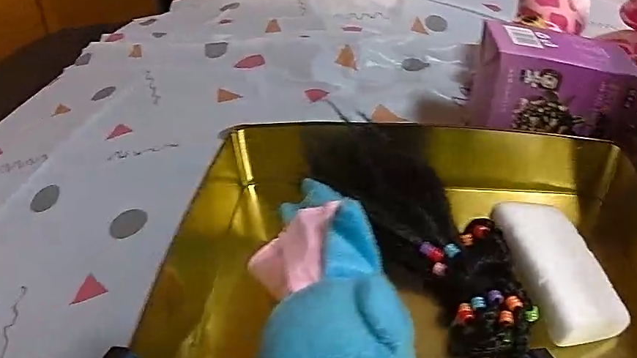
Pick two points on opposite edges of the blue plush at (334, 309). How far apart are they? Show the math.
Physical span ≈ 5.4 cm
Endpoints: (282, 299), (412, 326)
Span in the image = √((412 − 282)² + (326 − 299)²) = 133 px
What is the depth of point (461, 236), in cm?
24.7
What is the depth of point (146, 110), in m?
0.427
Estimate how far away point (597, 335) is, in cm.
21.6
